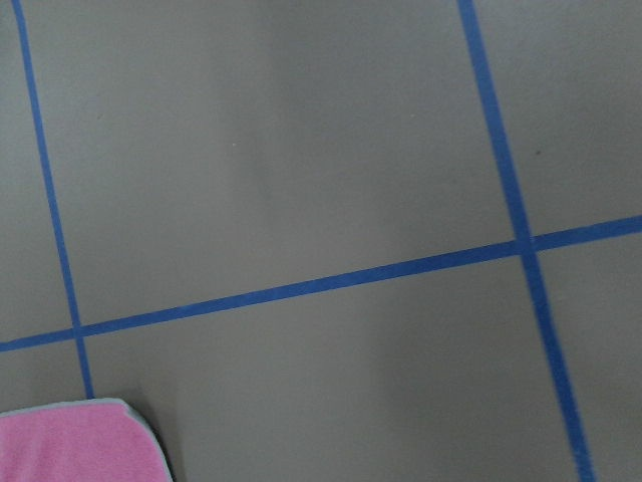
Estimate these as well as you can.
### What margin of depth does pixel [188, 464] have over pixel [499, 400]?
8.5 centimetres

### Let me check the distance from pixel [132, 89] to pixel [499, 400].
37.5 centimetres

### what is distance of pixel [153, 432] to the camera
39.2 centimetres

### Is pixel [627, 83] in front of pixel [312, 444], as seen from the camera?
yes

